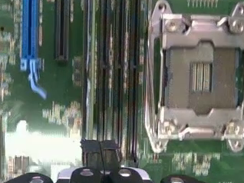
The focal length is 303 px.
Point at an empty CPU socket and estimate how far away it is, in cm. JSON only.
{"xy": [200, 75], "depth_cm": 20.5}
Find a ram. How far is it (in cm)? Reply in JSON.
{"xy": [88, 44], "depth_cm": 20.3}
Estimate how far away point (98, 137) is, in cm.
20.5
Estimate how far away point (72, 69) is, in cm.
20.4
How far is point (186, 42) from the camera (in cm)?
19.9
